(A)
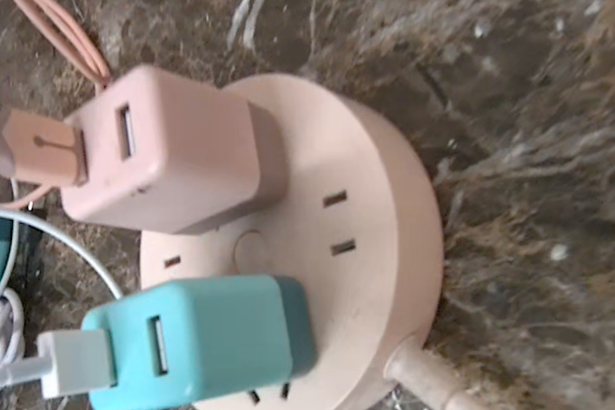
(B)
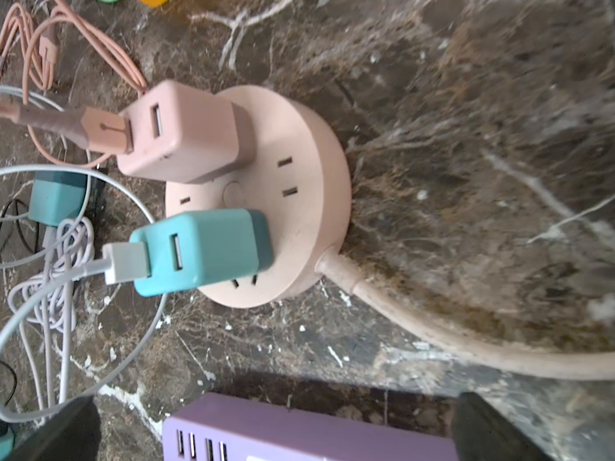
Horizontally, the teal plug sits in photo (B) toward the left.
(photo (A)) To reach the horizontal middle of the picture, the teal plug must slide right.
